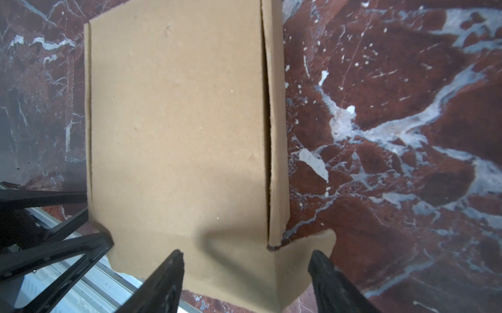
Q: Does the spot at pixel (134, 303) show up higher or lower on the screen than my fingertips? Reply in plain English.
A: In the picture, the spot at pixel (134, 303) appears lower than the fingertips.
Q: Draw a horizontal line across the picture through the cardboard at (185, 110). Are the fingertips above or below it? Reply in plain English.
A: In the picture, the fingertips are below the cardboard at (185, 110).
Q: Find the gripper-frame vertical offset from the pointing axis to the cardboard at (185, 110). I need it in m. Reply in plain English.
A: Shift 0.063 m up.
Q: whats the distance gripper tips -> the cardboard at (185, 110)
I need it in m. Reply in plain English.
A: roughly 0.088 m
